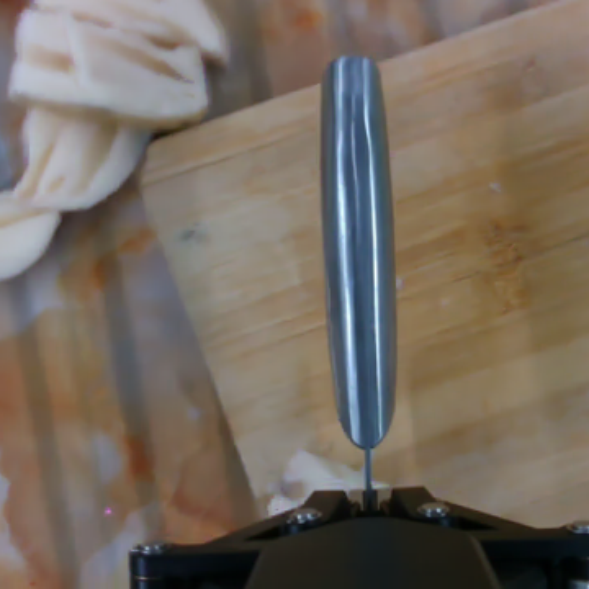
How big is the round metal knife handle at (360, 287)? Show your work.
True span ≈ 8.7 cm
Edges: (350, 57), (367, 448)
Apparent span = √((367 − 350)² + (448 − 57)²) = 391 px
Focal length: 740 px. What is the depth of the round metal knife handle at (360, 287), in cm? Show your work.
Depth = focal length × true span / apparent span = 740 × 8.7 / 391 = 16.5 cm
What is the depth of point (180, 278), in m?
0.315
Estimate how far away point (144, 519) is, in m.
0.332
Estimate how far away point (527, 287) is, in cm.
31.9
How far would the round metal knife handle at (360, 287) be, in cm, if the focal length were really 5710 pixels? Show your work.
Depth = focal length × true span / apparent span = 5710 × 8.7 / 391 = 127.1 cm
